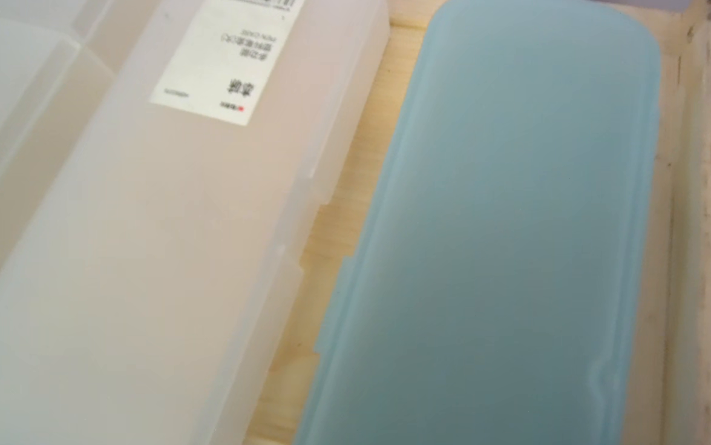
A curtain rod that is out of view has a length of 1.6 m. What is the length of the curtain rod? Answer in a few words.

1.6 m

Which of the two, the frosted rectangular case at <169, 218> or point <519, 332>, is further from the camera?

the frosted rectangular case at <169, 218>

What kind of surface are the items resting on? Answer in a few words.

A light wooden surface

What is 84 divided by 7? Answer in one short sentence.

84 divided by 7 is 12.

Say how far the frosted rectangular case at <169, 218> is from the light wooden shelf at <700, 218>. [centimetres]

roughly 15.7 cm

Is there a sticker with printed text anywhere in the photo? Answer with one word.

Yes

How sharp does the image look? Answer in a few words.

Soft and slightly blurry

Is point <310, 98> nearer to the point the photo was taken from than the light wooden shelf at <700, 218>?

no

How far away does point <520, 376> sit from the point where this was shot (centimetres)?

roughly 9.7 cm

